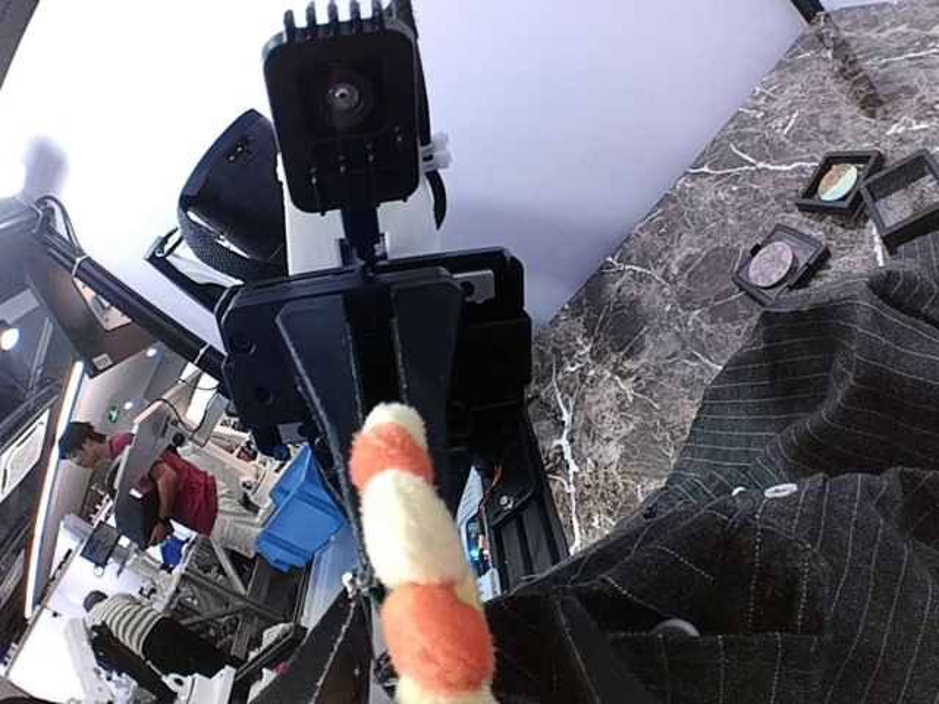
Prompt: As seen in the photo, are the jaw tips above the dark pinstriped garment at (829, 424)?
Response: No.

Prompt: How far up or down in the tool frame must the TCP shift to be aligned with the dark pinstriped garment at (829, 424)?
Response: 26mm down.

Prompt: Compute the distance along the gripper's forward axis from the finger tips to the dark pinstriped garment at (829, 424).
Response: 96mm.

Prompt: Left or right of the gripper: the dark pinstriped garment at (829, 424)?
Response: Right.

